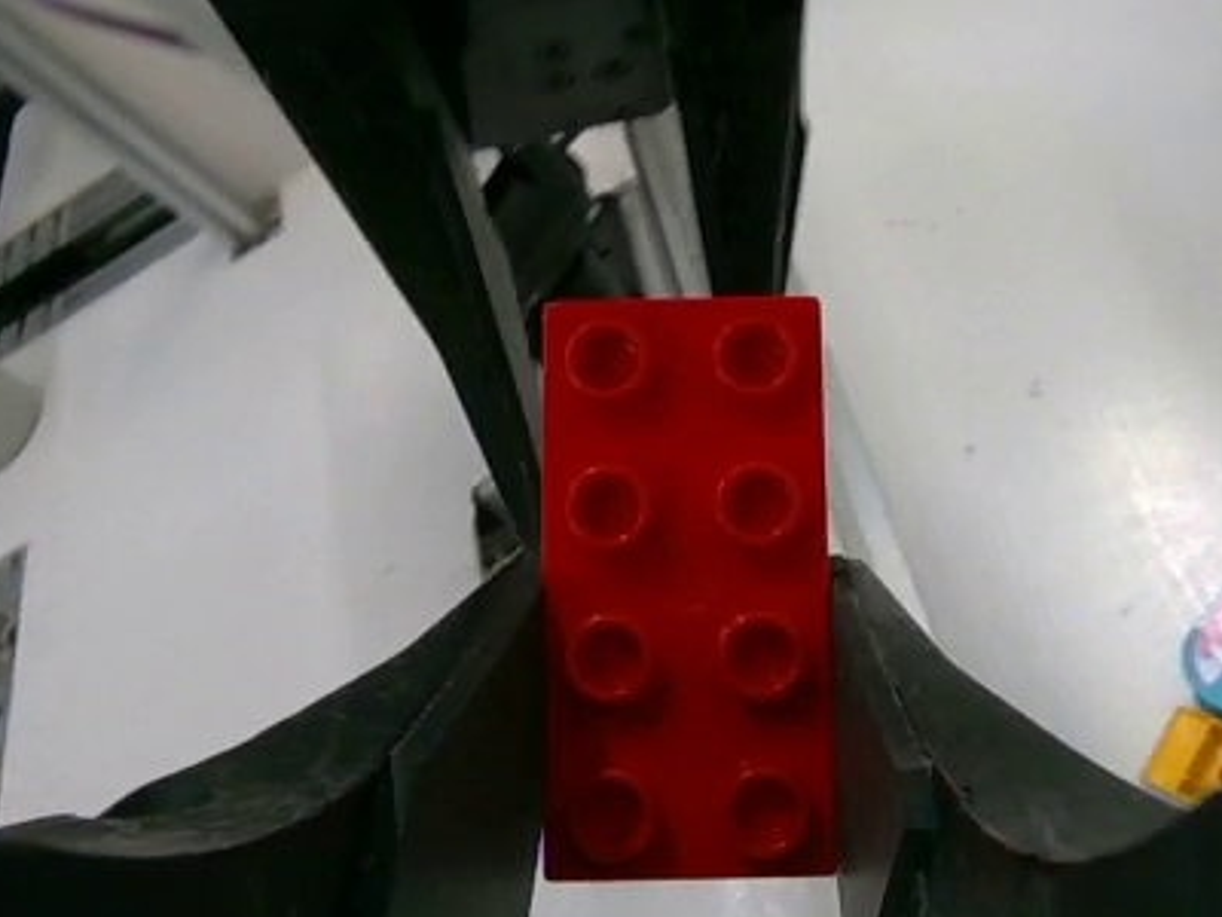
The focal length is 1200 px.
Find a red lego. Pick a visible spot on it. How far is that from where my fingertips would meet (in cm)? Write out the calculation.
Where the fingertips would meet: pixel (691, 582), depth ~ 14.9 cm
Red lego: pixel (682, 405), depth ~ 13.8 cm
Forward = object depth - fingertip depth = 13.8 - 14.9 = -1.1 cm
Right of the fingertips ~ -0.1 cm
Down from the fingertips ~ -2.2 cm
Straight-line distance = sqrt(forward**2 + right**2 + down**2) = sqrt((-1.1)**2 + (-0.1)**2 + (-2.2)**2) = 2.5 cm
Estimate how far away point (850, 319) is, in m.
0.616
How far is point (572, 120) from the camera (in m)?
0.221
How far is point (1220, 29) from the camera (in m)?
0.598
